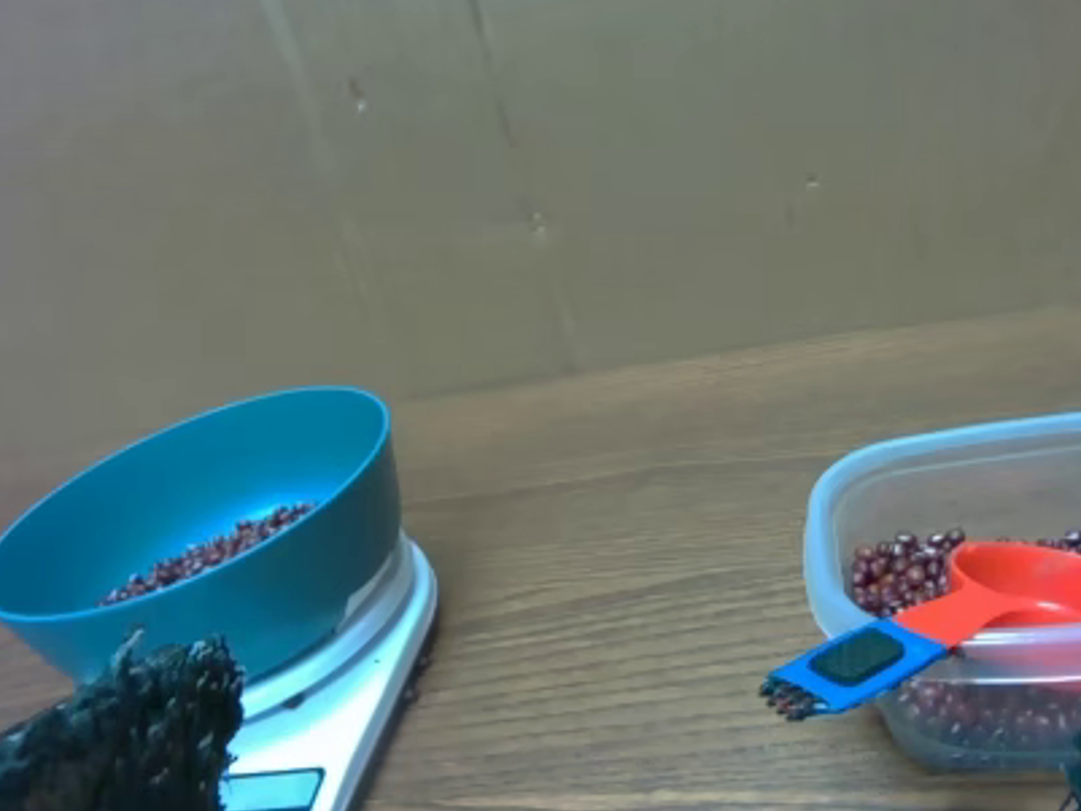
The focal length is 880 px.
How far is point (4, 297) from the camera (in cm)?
69.6
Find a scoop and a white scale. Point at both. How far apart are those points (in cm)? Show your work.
Scoop: pixel (1028, 586), depth ≈ 28.2 cm
White scale: pixel (319, 709), depth ≈ 34.7 cm
Offset in the image plane ≈ 26.4 cm
Depth offset = 34.7 − 28.2 = 6.5 cm
Distance = √(offset in the image plane² + depth offset²) = √(26.4² + 6.5²) = 27.2 cm
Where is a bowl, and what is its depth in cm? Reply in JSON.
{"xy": [289, 445], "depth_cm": 44.5}
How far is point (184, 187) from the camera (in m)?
0.636
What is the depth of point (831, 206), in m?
0.586
